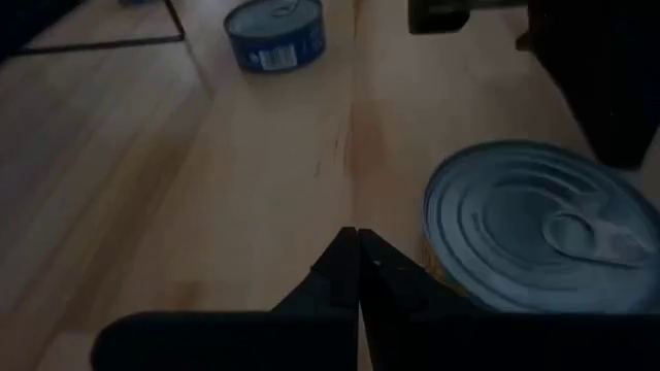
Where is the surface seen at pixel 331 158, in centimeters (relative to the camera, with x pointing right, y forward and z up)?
(0.0, 20.8, 1.9)

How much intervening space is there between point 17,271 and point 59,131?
5.16 inches

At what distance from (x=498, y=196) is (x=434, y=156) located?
6.7 cm

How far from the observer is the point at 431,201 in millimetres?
139

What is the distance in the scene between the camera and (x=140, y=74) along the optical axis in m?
0.308

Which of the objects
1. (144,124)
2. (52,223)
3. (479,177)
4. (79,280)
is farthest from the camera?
(144,124)

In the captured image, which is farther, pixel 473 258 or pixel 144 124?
pixel 144 124

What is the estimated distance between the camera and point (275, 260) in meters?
0.166

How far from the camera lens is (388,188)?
0.188 m

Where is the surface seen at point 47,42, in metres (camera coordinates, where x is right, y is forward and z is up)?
(-0.327, 0.380, 0.167)

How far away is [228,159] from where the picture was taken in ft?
0.718

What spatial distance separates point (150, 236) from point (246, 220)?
0.055 meters

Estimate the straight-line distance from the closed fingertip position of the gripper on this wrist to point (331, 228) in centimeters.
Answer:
6.6

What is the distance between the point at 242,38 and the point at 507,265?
0.246 metres

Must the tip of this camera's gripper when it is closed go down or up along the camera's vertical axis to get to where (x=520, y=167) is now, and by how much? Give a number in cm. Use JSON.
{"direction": "up", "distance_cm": 2.8}

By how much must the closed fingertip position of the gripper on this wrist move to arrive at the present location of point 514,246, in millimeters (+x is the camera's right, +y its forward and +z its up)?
(57, 13, -3)

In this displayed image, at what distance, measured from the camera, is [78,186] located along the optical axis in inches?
8.59

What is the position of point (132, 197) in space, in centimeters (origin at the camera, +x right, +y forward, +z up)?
(-12.4, 20.6, -0.6)

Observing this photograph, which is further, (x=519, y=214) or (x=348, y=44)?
(x=348, y=44)

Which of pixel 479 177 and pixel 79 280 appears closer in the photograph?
pixel 479 177

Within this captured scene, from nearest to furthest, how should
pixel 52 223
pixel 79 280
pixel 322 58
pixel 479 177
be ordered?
pixel 479 177
pixel 79 280
pixel 52 223
pixel 322 58

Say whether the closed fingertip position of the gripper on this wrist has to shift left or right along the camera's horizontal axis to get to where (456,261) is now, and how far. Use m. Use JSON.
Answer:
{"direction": "right", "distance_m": 0.035}

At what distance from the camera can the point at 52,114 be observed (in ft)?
0.917

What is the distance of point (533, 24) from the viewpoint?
0.520 feet

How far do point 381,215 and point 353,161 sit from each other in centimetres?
4.4

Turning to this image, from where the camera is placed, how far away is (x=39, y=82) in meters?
0.320

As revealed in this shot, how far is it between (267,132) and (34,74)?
284 mm
